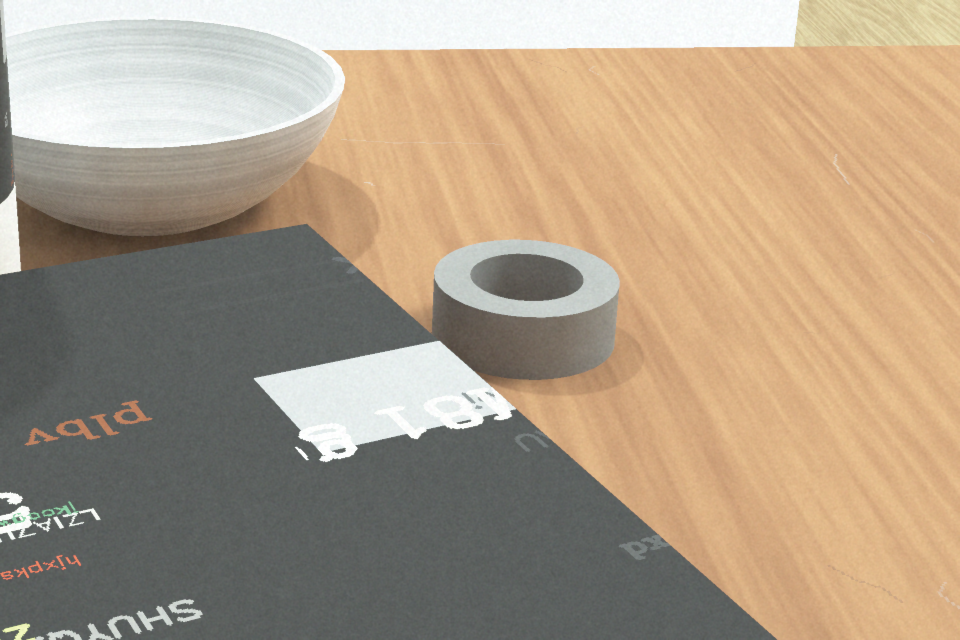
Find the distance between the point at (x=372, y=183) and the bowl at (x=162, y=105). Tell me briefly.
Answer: Best guess: 79 mm.
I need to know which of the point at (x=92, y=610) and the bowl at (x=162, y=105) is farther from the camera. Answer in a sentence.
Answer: The bowl at (x=162, y=105), it's more distant.
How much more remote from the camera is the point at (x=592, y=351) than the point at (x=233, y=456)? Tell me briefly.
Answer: 113 mm more distance.
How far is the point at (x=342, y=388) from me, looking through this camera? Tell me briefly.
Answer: Close to 443 mm.
